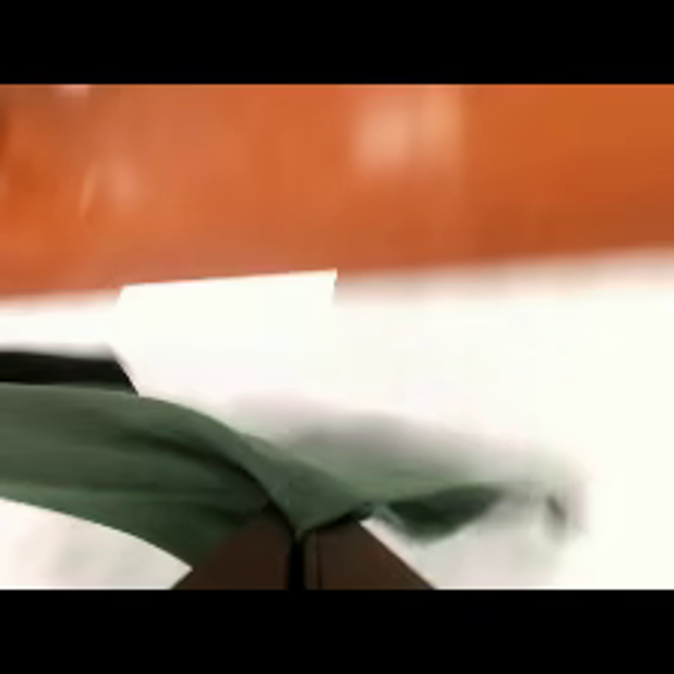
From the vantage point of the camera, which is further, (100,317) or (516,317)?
(100,317)

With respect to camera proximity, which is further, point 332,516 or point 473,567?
point 473,567

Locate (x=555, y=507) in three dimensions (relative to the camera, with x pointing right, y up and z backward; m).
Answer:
(0.215, -0.109, -0.567)

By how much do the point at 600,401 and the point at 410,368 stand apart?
17.5 centimetres

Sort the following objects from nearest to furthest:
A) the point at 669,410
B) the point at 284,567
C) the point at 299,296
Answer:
the point at 284,567 → the point at 669,410 → the point at 299,296

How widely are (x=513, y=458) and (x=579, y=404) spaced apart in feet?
0.240

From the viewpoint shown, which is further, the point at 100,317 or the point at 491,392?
the point at 100,317

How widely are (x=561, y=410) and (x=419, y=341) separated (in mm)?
154

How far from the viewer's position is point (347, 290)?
2.500ft

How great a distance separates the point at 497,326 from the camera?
0.657 metres

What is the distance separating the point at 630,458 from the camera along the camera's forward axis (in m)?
0.563

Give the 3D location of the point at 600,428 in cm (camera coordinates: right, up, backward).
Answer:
(25.9, -4.6, -58.1)

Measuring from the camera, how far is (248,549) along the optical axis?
5.84 inches

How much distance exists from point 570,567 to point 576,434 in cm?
11.1

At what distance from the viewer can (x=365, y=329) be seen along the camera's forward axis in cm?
71.9

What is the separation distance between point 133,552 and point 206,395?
0.182 metres

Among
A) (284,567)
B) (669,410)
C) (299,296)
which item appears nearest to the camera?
(284,567)

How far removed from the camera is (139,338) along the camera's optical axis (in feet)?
2.794

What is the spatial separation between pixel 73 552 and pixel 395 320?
42.2 centimetres

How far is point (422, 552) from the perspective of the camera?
0.593 m

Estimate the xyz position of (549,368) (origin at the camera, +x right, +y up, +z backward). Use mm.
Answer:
(231, 5, -621)

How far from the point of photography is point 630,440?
568mm

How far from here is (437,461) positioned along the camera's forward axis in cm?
62.6
